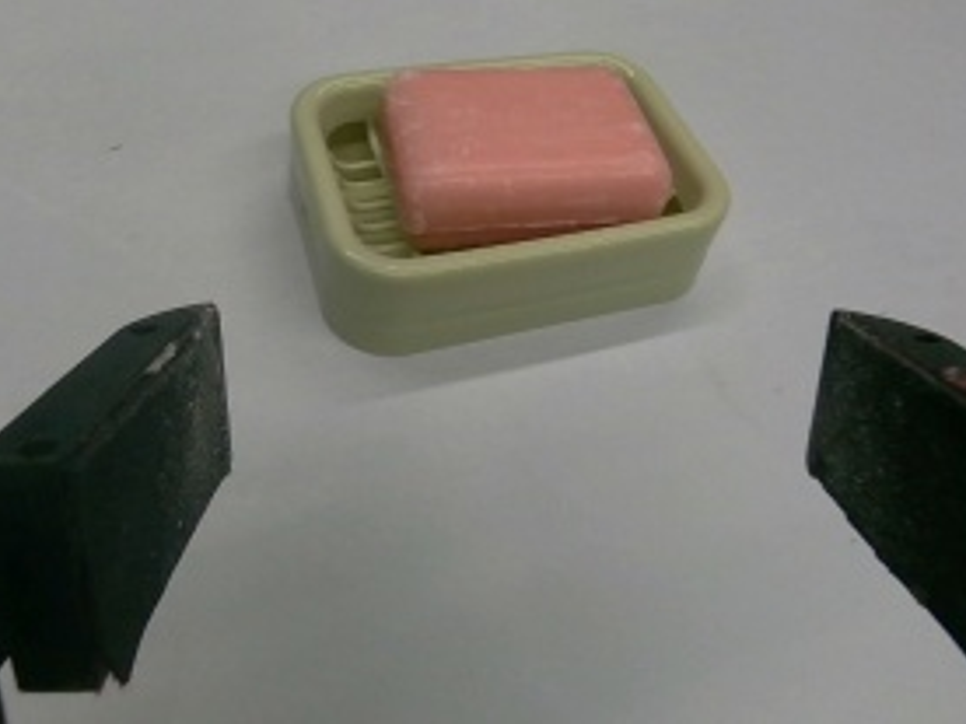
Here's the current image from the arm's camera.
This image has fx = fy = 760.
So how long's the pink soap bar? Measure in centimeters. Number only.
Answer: 8
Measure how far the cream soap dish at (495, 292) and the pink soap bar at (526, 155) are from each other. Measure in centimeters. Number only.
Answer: 4
